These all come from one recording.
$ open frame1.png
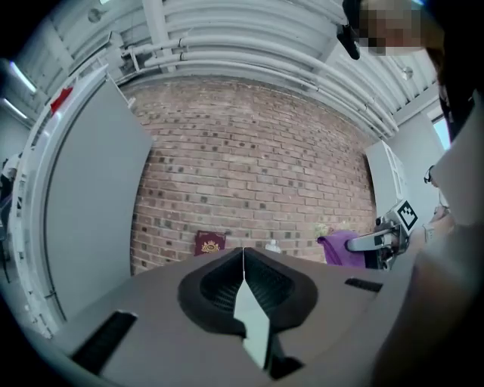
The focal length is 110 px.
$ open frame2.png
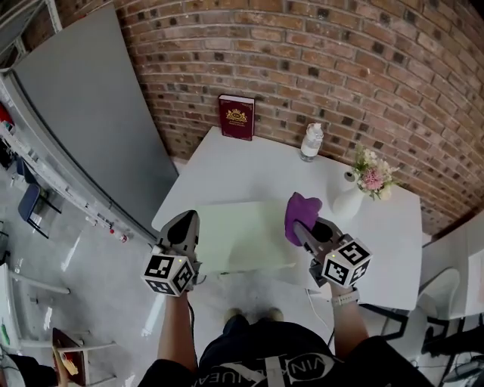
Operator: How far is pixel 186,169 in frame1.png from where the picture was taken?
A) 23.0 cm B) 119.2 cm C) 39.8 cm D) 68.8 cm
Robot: D
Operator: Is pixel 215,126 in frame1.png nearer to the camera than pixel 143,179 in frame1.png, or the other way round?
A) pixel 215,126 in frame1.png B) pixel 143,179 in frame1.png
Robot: B
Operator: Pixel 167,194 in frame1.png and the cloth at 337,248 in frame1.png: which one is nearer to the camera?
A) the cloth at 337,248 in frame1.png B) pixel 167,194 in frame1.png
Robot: A
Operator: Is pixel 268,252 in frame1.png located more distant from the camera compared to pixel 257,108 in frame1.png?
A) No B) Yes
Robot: A
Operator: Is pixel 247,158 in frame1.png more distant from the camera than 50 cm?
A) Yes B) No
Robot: A
